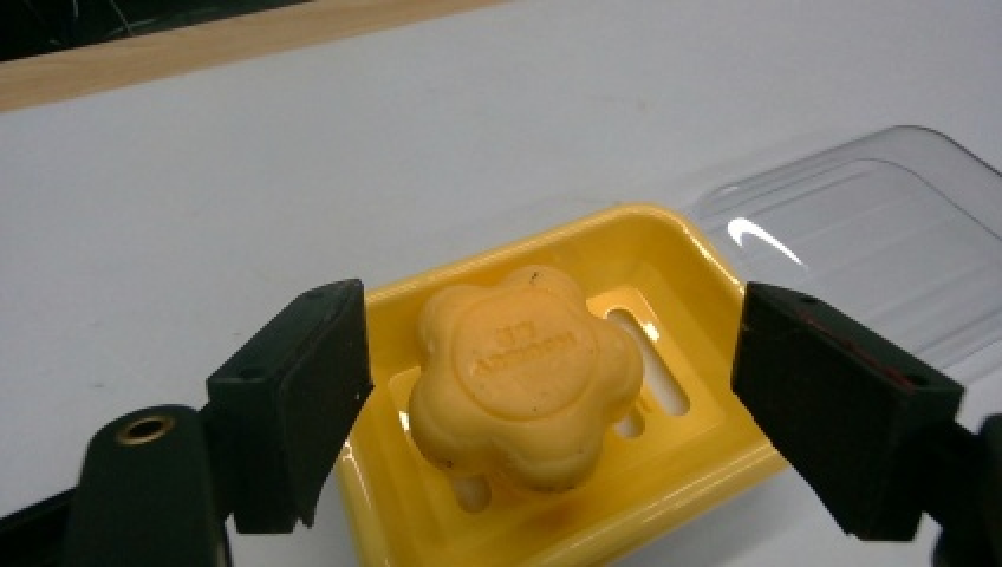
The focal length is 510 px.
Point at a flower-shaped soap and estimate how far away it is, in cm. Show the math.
Pixel: (528, 374)
Edges: (410, 407), (641, 357)
Size in the image = √((641 − 410)² + (407 − 357)²) = 236 px
Physical size ≈ 6.2 cm
Depth = focal length × physical size / size in the image = 510 × 6.2 / 236 = 13.4 cm
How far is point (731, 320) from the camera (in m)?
0.158
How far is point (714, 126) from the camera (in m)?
0.256
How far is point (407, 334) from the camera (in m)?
0.161
